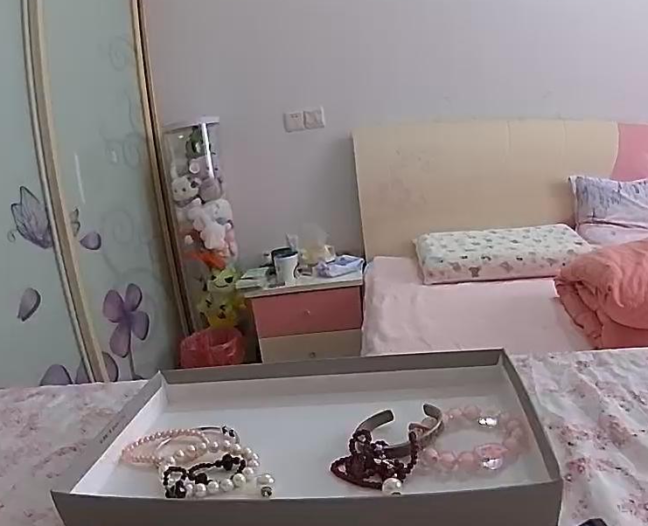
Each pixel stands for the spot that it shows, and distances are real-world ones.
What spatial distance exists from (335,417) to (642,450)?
0.803 ft

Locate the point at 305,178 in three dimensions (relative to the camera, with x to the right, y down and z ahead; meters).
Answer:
(-0.082, -0.378, 2.389)

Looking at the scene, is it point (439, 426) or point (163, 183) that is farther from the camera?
point (163, 183)

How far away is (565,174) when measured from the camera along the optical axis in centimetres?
218.0

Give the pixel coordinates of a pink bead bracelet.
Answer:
[146, 448]

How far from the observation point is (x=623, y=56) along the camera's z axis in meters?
2.114

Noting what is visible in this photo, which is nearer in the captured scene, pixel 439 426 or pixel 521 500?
pixel 521 500

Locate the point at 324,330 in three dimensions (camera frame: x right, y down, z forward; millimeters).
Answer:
(0, 267, 2127)

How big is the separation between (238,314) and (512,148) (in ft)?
4.514

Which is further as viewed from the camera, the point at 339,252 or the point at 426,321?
the point at 339,252

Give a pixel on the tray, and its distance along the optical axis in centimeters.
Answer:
[310, 516], 27.6 centimeters

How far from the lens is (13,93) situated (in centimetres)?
141.4

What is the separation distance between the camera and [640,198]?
2.041m

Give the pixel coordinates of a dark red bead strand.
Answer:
(366,462)

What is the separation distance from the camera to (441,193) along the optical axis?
225.9cm

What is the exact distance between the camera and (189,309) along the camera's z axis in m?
2.581

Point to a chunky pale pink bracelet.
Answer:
(477, 443)

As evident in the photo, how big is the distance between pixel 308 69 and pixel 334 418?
6.925 ft

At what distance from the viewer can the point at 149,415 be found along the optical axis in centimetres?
46.2

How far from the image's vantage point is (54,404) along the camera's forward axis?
0.542 metres

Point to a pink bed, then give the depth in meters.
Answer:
(520, 313), 1.529 meters

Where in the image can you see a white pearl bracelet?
(222, 458)

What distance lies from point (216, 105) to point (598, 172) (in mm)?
1711
